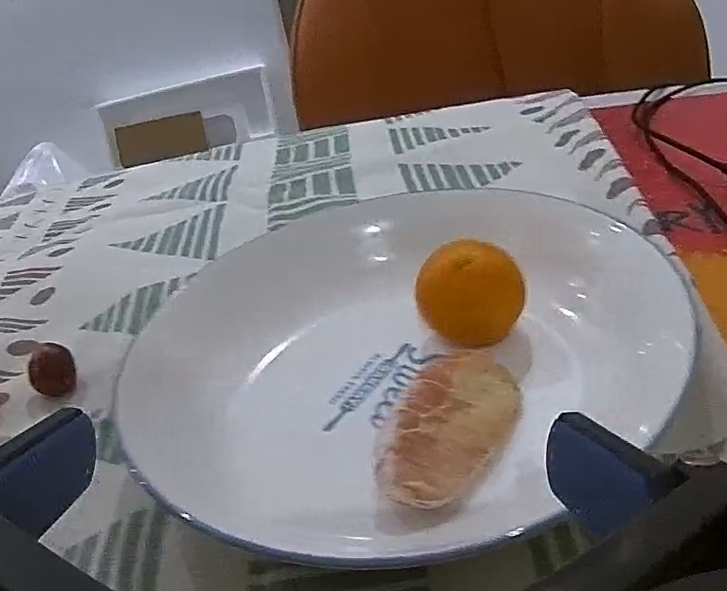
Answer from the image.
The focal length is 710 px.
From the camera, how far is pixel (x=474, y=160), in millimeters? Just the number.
437

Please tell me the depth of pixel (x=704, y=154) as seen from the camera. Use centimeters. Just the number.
40.7

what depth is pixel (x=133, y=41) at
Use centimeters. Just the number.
165.2

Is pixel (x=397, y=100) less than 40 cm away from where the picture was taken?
no

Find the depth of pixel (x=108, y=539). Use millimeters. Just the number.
227

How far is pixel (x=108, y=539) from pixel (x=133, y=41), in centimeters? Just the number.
167.7

